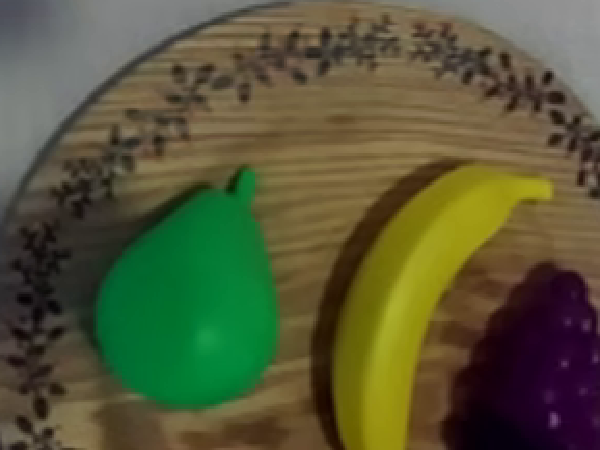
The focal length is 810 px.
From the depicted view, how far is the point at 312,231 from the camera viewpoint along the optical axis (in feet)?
1.174

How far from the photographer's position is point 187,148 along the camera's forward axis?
0.335 metres

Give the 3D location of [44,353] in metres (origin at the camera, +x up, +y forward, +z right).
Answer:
(-0.054, 0.324, -0.107)

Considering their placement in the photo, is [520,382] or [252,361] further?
[520,382]

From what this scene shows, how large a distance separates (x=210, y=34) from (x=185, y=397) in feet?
0.490

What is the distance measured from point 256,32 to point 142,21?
49mm

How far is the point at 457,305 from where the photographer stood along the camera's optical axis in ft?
1.246

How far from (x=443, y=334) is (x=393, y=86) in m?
0.120

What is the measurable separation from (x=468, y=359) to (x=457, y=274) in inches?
1.69

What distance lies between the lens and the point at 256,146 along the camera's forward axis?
1.132ft

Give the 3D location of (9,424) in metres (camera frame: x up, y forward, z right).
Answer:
(-0.085, 0.321, -0.124)

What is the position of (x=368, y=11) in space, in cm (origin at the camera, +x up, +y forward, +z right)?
(9.5, 35.0, 3.1)

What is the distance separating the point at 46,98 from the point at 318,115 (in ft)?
0.385

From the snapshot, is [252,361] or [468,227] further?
[468,227]

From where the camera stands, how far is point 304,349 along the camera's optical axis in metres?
0.364

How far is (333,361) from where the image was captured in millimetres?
351

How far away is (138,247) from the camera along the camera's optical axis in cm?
30.7

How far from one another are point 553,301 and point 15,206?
0.247 metres

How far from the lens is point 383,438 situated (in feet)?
1.122

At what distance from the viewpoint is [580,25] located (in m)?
0.390
